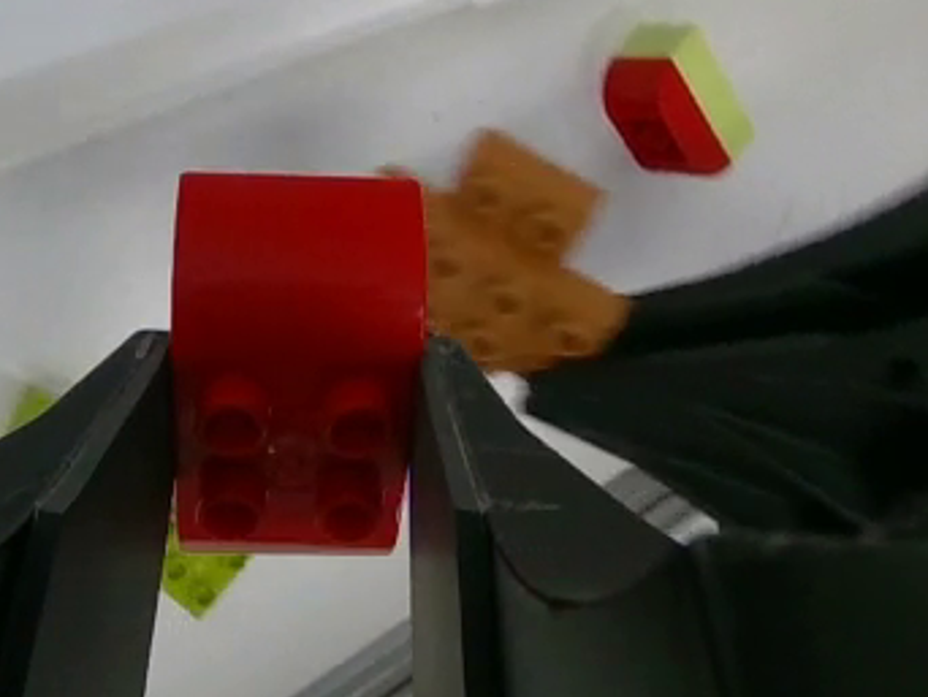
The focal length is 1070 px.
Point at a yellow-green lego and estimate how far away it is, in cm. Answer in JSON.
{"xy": [679, 42], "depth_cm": 44.0}
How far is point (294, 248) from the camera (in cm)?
13.4
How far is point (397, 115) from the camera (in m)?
0.405
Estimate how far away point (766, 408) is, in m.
0.223
